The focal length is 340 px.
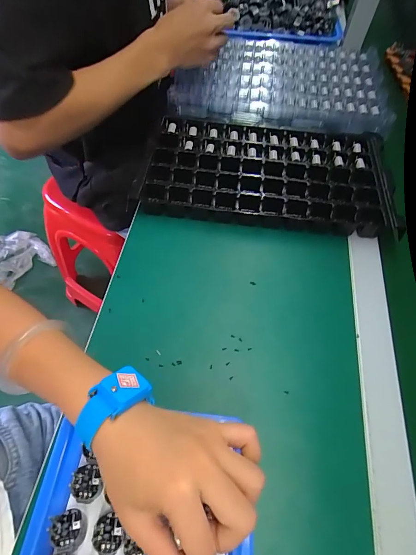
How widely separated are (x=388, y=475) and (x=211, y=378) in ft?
0.609

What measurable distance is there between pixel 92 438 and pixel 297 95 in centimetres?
58.5

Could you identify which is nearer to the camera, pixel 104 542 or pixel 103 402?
pixel 103 402

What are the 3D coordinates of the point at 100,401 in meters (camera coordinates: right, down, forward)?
(-0.075, 0.087, 0.235)

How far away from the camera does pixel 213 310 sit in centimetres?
39.6

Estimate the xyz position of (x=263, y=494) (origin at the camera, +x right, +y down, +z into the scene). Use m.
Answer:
(0.051, 0.198, 0.306)

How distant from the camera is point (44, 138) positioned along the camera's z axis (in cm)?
40.9

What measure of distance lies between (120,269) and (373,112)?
0.470 metres

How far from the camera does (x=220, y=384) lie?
0.354 meters

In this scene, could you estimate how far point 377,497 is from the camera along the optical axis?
0.992 feet

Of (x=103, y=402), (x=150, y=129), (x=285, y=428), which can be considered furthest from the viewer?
(x=150, y=129)

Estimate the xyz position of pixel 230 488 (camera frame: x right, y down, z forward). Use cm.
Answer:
(1.4, 13.0, 20.6)

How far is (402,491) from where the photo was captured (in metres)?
0.307

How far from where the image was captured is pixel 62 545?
265 millimetres

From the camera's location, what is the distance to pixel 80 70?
409 millimetres

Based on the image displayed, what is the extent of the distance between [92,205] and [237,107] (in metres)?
0.332

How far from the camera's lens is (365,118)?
1.775ft

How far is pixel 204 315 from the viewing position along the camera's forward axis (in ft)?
1.287

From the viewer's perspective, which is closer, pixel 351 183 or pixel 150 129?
pixel 351 183

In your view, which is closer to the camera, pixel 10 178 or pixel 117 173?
pixel 117 173

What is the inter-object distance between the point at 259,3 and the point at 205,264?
0.651m

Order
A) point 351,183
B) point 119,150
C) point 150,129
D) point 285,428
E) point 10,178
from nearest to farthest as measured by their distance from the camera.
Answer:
1. point 285,428
2. point 351,183
3. point 150,129
4. point 119,150
5. point 10,178

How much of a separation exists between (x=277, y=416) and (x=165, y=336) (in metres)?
0.144
